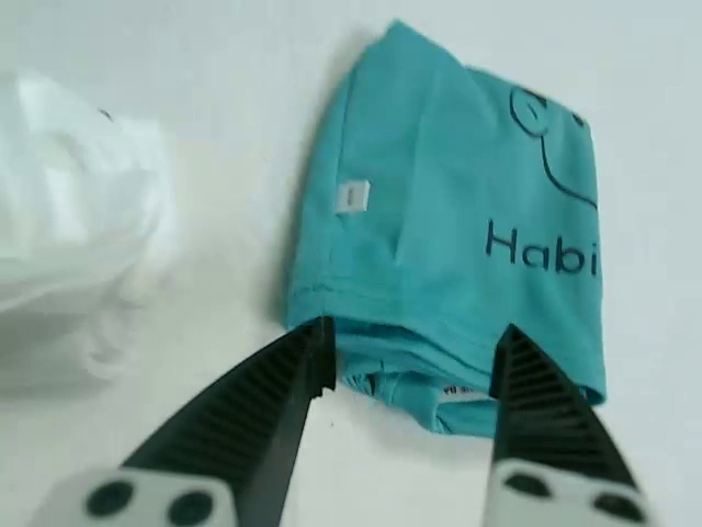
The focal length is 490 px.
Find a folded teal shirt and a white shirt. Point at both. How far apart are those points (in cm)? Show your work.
Folded teal shirt: pixel (461, 220), depth ≈ 22.0 cm
White shirt: pixel (77, 187), depth ≈ 20.2 cm
Difference across the image ≈ 16.1 cm
Depth difference = 22.0 − 20.2 = 1.8 cm
Straight-line distance = √(difference across the image² + depth difference²) = √(16.1² + 1.8²) = 16.2 cm
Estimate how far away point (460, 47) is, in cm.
26.1
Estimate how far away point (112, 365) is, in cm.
19.6
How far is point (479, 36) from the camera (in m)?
0.265
